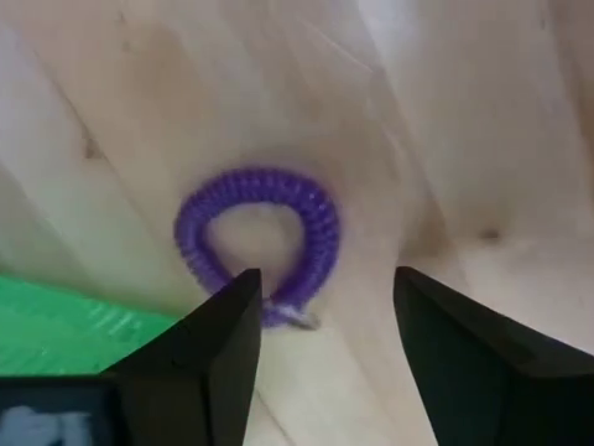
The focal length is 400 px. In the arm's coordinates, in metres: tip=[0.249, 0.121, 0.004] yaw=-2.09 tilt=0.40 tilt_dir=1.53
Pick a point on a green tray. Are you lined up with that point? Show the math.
Green tray: at (15, 330)
Going straight down, the gripper lands at: (348, 266)
Offset right in the image ~ -0.113 m
Offset up in the image ~ -0.034 m
Image right, in the arm's axes = (cos(yaw), sin(yaw)) = (cos(-2.09), sin(-2.09)) = (-0.496, -0.868)
Image up, in the arm's axes = (-sin(yaw), cos(yaw)) = (0.868, -0.496)
Move = offset right * image right + offset up * image up = -0.113 * (-0.496, -0.868) + (-0.034) * (0.868, -0.496) = (0.027, 0.115) m
Target = tip + move = (0.249, 0.121) + (0.027, 0.115) = (0.276, 0.236) m
Distance to move = sqrt(0.027**2 + 0.115**2) = 0.118 m
Lined up (within 0.02 m)? 0.118 >= 0.02, so no
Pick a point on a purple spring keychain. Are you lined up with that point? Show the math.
Purple spring keychain: at (259, 248)
Going straight down, the gripper lands at: (348, 266)
Offset right in the image ~ -0.028 m
Offset up in the image ~ 0.001 m
Image right, in the arm's axes = (cos(yaw), sin(yaw)) = (cos(-2.09), sin(-2.09)) = (-0.496, -0.868)
Image up, in the arm's axes = (-sin(yaw), cos(yaw)) = (0.868, -0.496)
Move = offset right * image right + offset up * image up = -0.028 * (-0.496, -0.868) + 0.001 * (0.868, -0.496) = (0.015, 0.024) m
Target = tip + move = (0.249, 0.121) + (0.015, 0.024) = (0.264, 0.145) m
Distance to move = sqrt(0.015**2 + 0.024**2) = 0.028 m
Lined up (within 0.02 m)? 0.028 >= 0.02, so no
